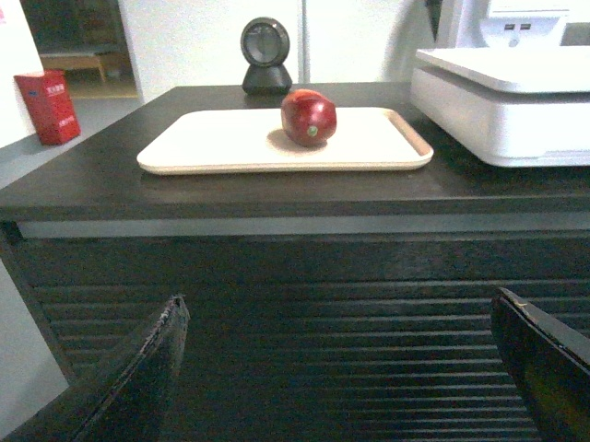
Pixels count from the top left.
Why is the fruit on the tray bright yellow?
The fruit isn't yellow; it's dark red.
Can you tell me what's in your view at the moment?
I see a dark counter holding a pale tray with a round dark red fruit on it, a white appliance-like object to the right, a red box to the left and a dark round-headed object behind, with my two dark gripper fingers in the foreground.
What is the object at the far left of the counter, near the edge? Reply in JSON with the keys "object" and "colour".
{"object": "small box", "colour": "red"}
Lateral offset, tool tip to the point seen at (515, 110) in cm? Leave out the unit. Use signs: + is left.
-16.8
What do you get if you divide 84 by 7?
Twelve
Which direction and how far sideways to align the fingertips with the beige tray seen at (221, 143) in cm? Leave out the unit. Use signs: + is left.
10.8
